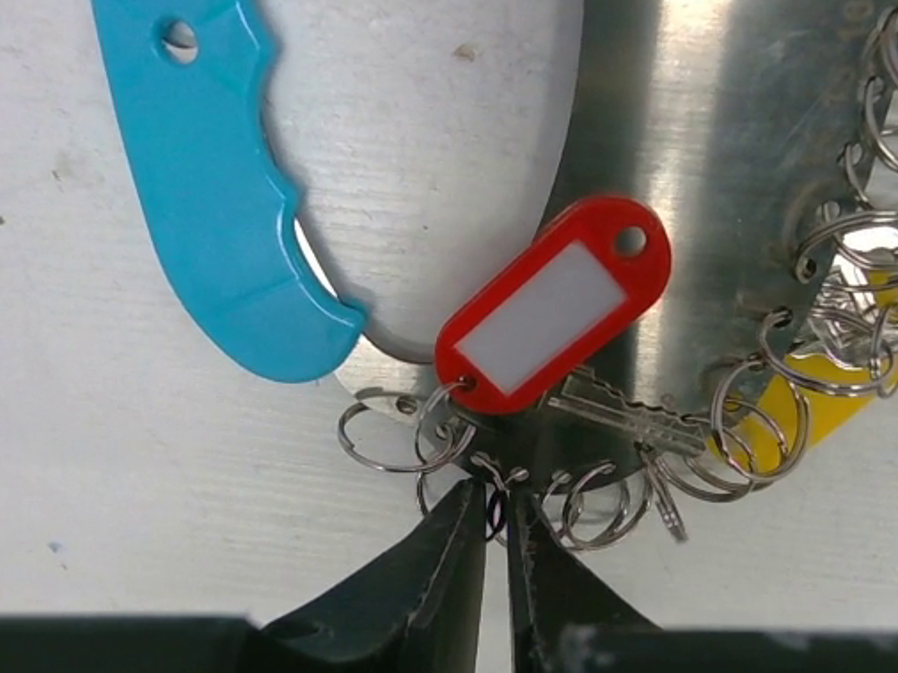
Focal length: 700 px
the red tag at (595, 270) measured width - 2.2 centimetres
